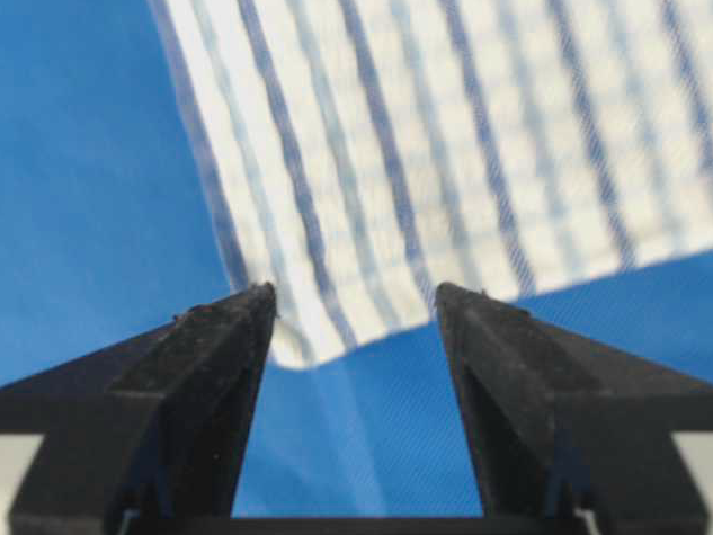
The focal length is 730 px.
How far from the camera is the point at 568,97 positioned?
0.653 feet

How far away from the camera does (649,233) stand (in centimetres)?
19.9

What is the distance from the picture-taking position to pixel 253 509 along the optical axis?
0.727 feet

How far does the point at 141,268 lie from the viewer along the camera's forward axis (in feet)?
0.725

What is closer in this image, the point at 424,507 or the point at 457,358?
the point at 457,358

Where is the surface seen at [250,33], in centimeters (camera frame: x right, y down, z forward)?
(-3.0, -6.7, 21.0)

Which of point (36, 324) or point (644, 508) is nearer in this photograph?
point (644, 508)

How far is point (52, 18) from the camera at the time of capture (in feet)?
0.716

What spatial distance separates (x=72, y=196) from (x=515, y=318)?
153 mm

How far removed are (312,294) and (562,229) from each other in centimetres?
7.3

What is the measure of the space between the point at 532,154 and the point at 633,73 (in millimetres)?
33

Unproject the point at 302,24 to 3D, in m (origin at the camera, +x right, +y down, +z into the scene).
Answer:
(-0.015, -0.069, 0.208)

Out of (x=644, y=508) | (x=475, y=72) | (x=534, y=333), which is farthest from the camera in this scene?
(x=475, y=72)

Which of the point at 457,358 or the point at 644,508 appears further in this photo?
the point at 457,358

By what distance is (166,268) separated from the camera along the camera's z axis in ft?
0.720

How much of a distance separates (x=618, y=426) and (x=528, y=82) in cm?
13.9

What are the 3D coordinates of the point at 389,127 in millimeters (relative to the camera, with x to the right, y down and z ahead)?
(9, -39, 207)

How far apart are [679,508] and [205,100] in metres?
0.174

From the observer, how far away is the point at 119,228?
8.69 inches

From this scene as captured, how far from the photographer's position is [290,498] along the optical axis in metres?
0.220

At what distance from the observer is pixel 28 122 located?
0.728 feet

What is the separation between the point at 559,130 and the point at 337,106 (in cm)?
6.2

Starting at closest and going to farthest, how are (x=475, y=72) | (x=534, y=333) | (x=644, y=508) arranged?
(x=644, y=508), (x=534, y=333), (x=475, y=72)
